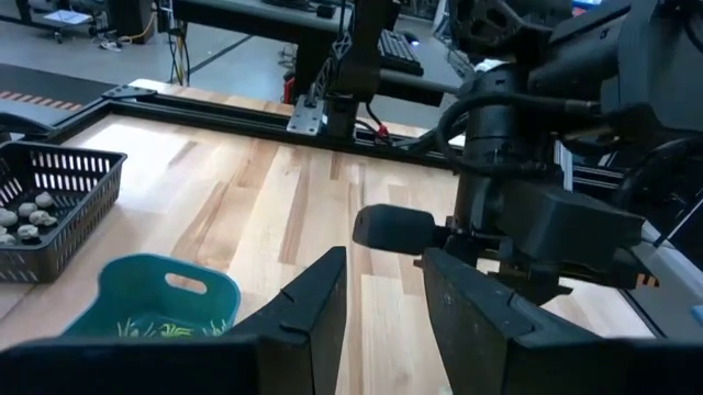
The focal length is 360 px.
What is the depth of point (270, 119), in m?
0.62
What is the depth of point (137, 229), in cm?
36.2
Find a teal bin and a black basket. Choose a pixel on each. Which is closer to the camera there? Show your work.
Teal bin: at (143, 307), depth: about 27.4 cm
Black basket: at (74, 173), depth: about 37.6 cm
Compare the depths: 27.4 < 37.6
Closer to the camera: teal bin
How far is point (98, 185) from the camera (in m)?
0.33
